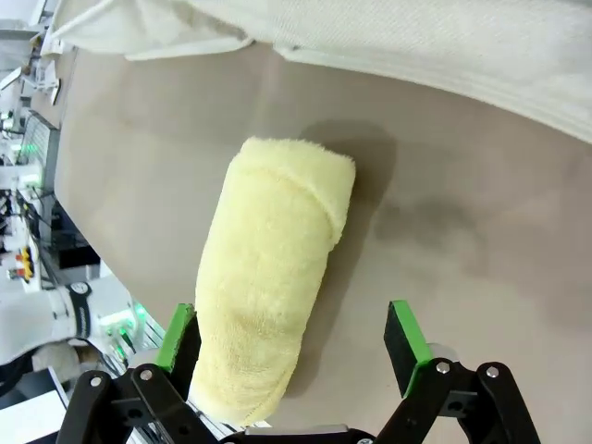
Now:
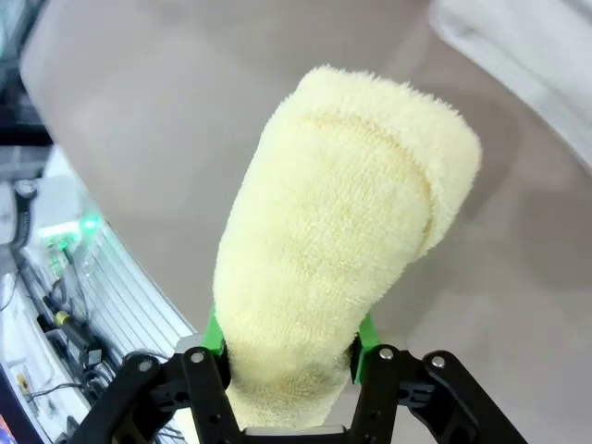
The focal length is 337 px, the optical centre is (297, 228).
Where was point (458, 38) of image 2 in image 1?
[293, 57]
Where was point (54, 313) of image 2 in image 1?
hidden
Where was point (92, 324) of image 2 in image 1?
hidden
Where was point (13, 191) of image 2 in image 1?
[69, 291]
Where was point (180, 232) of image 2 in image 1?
[172, 288]
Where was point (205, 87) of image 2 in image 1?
[162, 173]
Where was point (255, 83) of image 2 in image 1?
[187, 158]
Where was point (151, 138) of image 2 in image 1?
[141, 222]
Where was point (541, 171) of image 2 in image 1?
[401, 128]
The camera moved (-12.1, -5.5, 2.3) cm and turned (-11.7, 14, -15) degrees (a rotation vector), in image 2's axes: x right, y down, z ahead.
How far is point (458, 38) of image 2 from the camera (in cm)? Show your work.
In image 1: (293, 57)
Lens distortion: too large to triangulate
Depth ≈ 17.8 cm
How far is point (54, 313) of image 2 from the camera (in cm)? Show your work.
In image 1: hidden, so can't triangulate
Depth ≈ 61.2 cm
